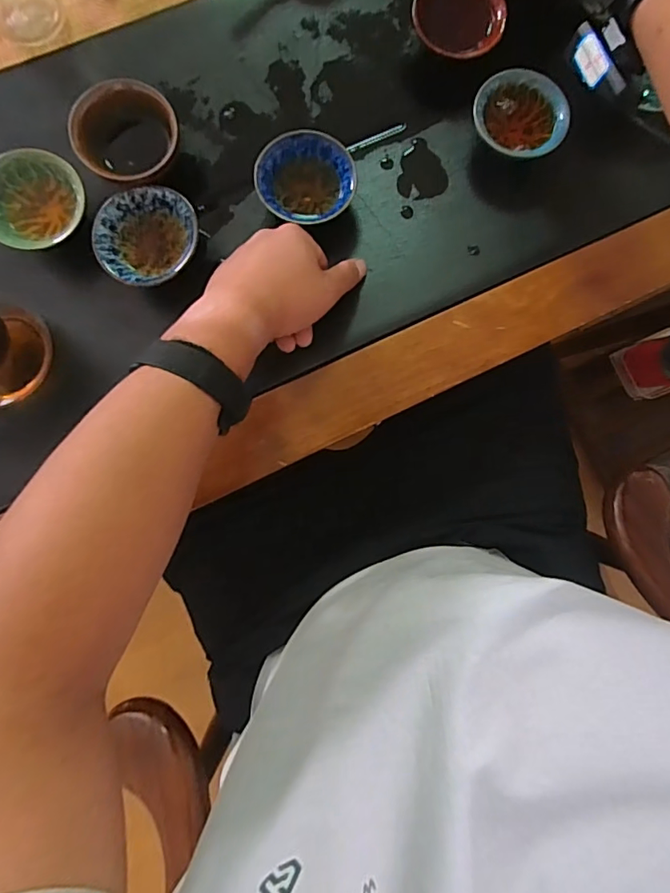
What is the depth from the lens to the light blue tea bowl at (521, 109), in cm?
46.9
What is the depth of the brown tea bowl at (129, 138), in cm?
43.2
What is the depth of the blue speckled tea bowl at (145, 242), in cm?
43.4
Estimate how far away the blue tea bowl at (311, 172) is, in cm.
45.0
